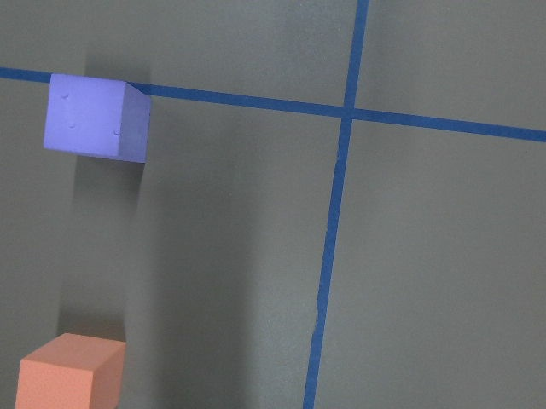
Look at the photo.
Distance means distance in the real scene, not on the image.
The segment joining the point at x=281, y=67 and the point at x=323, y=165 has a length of 3.9 in.
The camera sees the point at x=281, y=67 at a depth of 14.3 in.
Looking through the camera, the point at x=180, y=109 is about 14.5 in away.
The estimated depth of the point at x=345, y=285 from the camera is 14.4 in.
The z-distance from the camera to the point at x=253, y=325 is 14.5 in.
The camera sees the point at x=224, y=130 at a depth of 14.4 in.
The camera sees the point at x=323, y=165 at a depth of 14.3 in.
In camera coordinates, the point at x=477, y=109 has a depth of 14.1 in.
